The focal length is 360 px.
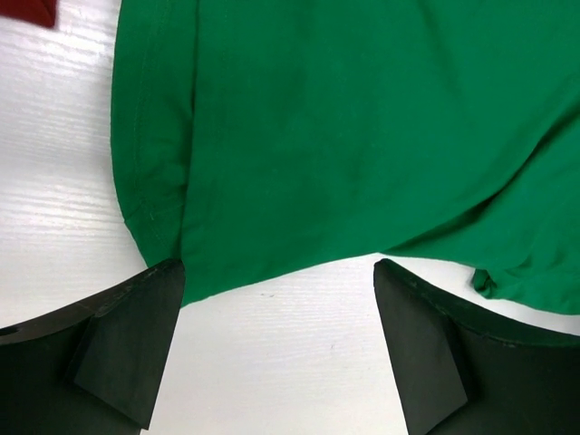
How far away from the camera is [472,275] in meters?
0.328

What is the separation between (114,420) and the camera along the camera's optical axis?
0.301 feet

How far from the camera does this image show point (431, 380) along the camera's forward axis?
3.50 inches

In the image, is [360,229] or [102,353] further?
[360,229]

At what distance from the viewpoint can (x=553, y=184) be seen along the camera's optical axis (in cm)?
29.1

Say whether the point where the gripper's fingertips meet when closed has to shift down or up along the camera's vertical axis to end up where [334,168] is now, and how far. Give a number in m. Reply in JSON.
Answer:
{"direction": "up", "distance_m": 0.050}

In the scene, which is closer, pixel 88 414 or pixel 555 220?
pixel 88 414

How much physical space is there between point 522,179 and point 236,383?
270mm

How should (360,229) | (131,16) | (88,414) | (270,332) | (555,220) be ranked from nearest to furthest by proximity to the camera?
(88,414) → (131,16) → (360,229) → (270,332) → (555,220)

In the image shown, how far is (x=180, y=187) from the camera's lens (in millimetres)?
207

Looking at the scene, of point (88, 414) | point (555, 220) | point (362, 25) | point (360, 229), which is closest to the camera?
point (88, 414)

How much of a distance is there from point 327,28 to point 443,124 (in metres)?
0.104

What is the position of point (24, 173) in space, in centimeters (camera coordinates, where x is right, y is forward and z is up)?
(-13.8, 18.1, 2.5)

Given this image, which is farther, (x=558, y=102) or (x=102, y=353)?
(x=558, y=102)

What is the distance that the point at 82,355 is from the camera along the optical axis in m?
0.078

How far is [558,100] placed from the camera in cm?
27.5

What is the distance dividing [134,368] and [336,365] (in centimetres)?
23.3

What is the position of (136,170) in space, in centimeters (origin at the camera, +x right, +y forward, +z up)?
(-8.6, 19.4, 2.8)

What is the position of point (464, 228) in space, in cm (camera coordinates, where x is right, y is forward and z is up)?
(12.8, 26.3, -0.5)

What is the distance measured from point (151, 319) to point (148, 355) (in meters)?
0.011

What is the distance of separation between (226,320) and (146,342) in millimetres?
143

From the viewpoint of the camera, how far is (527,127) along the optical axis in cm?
26.9

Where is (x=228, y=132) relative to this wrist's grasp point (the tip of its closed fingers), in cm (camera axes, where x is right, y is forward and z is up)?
(-2.9, 4.5, 6.5)

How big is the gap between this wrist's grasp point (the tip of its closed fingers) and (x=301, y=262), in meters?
0.097

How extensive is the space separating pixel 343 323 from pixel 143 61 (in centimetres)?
23.1

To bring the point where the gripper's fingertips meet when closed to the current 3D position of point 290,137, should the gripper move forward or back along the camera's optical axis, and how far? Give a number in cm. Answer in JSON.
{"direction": "forward", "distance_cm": 5.7}

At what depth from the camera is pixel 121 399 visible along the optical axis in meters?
0.095
